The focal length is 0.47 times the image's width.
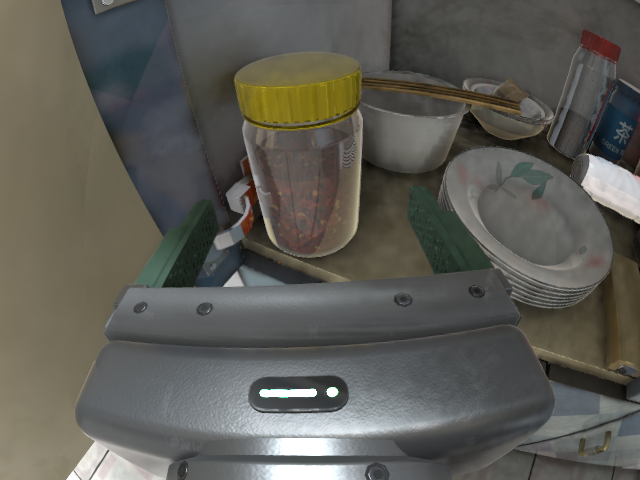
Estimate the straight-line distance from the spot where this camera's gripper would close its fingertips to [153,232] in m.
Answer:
0.111

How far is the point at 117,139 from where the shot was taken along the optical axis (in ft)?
0.439

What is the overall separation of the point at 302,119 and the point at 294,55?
0.083 meters

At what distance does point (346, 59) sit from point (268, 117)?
0.080 metres

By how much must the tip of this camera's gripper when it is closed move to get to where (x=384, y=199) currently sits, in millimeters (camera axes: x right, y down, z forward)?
(79, -28, 174)

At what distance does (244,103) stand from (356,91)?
0.077 meters

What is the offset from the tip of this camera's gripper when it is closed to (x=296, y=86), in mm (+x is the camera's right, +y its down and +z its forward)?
(-9, -73, -1)

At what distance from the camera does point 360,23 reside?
1.259 ft

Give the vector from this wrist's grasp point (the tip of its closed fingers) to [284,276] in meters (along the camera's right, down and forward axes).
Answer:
(-0.030, 0.054, 0.128)

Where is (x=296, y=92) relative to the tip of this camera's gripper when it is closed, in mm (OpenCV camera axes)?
(-9, -70, 3)

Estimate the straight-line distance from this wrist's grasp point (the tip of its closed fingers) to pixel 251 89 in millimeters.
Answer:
87

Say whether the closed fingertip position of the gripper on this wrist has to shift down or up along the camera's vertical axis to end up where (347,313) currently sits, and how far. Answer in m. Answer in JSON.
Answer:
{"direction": "down", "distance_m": 0.035}

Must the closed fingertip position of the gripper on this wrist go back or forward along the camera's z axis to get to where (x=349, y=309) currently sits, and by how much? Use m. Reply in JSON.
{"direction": "back", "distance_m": 0.093}

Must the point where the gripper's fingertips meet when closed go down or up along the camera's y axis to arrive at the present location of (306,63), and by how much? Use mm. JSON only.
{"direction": "up", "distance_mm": 111}

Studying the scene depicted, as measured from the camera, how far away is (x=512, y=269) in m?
0.198

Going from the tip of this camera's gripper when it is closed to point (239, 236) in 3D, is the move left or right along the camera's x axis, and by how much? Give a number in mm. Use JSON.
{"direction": "left", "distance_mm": 63}

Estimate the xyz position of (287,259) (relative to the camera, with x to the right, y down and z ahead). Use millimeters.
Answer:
(-32, 19, 295)

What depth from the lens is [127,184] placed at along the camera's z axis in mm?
152

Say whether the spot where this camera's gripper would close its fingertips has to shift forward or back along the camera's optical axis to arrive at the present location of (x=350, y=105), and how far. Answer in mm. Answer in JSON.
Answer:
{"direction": "forward", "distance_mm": 27}

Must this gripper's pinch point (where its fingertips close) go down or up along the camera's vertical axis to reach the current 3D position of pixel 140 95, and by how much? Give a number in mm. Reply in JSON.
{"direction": "up", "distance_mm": 63}
